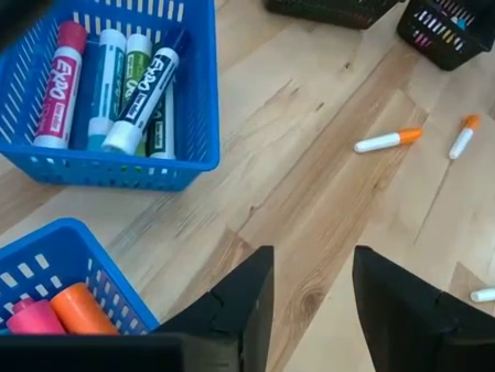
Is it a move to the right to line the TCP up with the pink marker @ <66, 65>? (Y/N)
N
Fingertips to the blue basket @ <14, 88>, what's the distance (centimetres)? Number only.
19.4
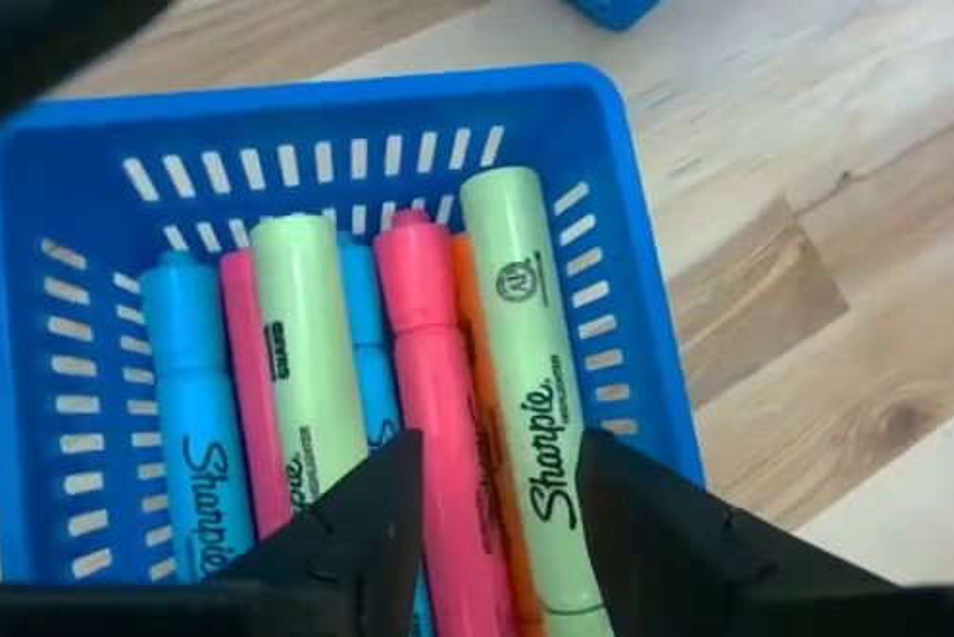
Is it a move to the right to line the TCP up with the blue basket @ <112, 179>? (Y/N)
N
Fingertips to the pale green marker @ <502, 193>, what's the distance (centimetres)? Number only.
5.3
